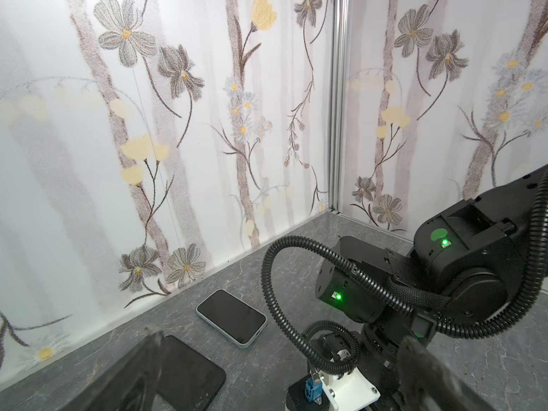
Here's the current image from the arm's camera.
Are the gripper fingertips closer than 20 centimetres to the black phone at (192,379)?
no

